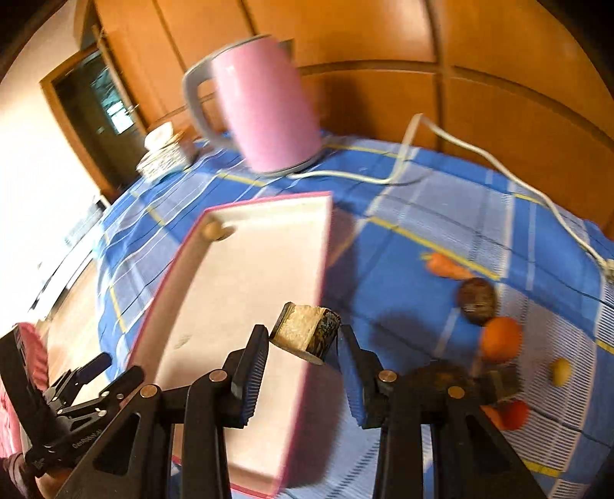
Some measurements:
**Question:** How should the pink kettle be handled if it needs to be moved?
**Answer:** Grasp it by its grey handle and keep it upright in case there is hot water inside.

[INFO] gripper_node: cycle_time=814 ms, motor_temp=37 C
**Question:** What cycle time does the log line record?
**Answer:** The log line records a cycle time of 814 ms.

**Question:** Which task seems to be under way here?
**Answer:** Moving small objects into or out of a tray

**Question:** Tell me how far it is between the point at x=319, y=166 and the point at x=324, y=75. Use mm. Reply in plain English.
**Answer:** Close to 212 millimeters.

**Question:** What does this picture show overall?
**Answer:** A black two-fingered gripper holds a small object above a table with a blue checked cloth, a pale tray, a pink kettle and several small food-like items.

**Question:** Tell me if the carrot @ x=447, y=266 is farther away than the point at x=352, y=171.
**Answer:** No

**Question:** Find the distance between the carrot @ x=447, y=266 and the point at x=236, y=165. Use mm. Reply in plain English.
**Answer:** Looks like 446 millimeters.

